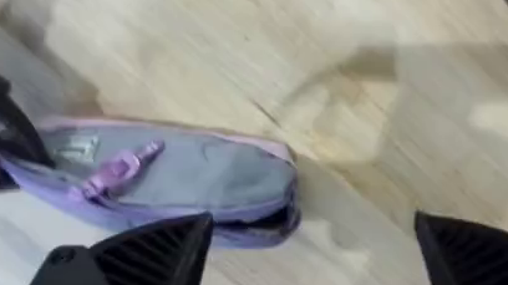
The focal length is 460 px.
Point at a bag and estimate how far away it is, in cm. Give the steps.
Pixel: (141, 173)
Edges: (0, 158), (295, 198)
Size in pixels = √((295 - 0)² + (198 - 158)²) = 298 px
Physical size ≈ 19.5 cm
Distance = focal length × physical size / size in pixels = 460 × 19.5 / 298 = 30.1 cm
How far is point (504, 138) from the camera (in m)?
0.356
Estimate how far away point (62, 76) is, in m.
0.375
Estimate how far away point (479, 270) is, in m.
0.142
